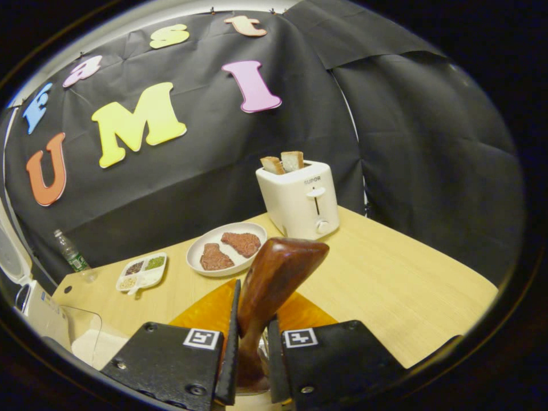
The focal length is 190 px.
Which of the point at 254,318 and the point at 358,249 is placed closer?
the point at 254,318

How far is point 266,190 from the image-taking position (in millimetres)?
423

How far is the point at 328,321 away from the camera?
80mm

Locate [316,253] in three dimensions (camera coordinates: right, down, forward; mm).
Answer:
(18, 22, 71)

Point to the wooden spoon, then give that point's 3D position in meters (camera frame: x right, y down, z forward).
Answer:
[277, 268], at (0.002, 0.028, 0.069)

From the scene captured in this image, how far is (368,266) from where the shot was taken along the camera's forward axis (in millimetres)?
272

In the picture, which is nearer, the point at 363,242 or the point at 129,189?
the point at 363,242

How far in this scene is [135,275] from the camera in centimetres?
33.5

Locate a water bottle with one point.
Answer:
[69, 251]

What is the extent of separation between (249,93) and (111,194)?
2.183 feet

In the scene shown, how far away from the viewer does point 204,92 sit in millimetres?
524

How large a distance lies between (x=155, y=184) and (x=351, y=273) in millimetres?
629

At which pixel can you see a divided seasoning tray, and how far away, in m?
[141,271], 0.353 m

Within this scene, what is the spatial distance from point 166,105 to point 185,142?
0.661ft

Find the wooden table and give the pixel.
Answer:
(397, 285)

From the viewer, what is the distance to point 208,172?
1.939ft

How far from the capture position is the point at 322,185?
33.4cm

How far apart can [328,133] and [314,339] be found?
817 millimetres

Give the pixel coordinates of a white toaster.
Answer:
[300,200]

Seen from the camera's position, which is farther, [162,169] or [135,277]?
[162,169]

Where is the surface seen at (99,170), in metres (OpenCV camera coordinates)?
(-0.622, -0.152, 0.424)

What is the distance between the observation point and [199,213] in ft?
1.997

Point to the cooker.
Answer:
(37, 308)
